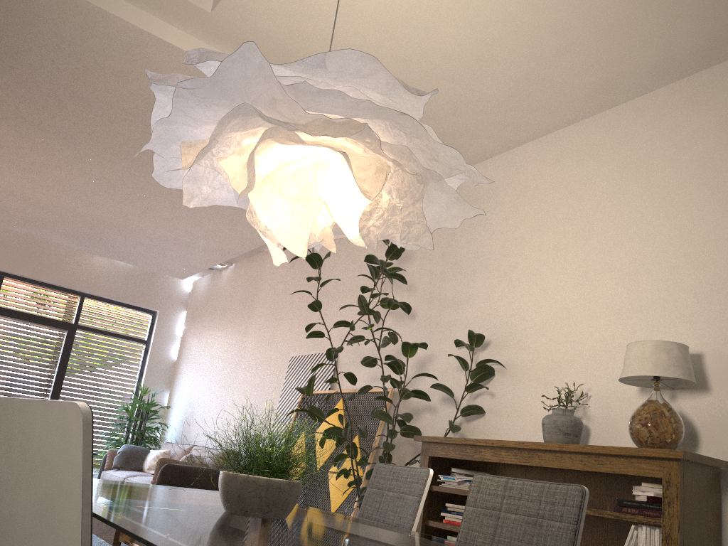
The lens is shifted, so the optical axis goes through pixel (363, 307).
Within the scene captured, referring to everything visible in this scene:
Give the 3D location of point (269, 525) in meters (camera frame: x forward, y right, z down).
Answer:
(1.56, -0.23, 0.54)

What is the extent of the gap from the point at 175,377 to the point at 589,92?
7724 mm

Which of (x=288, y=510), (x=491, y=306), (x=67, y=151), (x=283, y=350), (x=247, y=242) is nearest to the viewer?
(x=288, y=510)

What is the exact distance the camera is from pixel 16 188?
7.09 meters

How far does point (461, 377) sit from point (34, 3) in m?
3.87

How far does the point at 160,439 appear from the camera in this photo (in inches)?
358

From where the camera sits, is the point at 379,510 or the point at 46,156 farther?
the point at 46,156

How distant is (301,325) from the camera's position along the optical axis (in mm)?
7153

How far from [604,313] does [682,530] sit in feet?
4.87

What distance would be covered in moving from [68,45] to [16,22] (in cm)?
32

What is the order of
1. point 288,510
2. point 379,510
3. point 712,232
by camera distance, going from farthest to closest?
point 712,232 → point 379,510 → point 288,510

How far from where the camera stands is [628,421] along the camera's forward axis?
341 cm

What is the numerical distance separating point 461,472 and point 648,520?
4.89ft

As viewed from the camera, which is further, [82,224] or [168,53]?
[82,224]

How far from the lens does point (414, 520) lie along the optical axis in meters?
2.26

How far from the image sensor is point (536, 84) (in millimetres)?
4272

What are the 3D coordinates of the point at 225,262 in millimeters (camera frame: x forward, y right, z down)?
(9140, -2018, -653)

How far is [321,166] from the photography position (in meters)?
1.83

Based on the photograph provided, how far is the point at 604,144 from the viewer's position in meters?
4.38

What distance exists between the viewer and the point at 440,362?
16.9 ft

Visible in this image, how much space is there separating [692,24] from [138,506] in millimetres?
3771

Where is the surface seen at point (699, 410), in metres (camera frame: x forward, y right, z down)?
(3.40, 1.82, 0.56)

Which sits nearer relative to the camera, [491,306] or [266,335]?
[491,306]
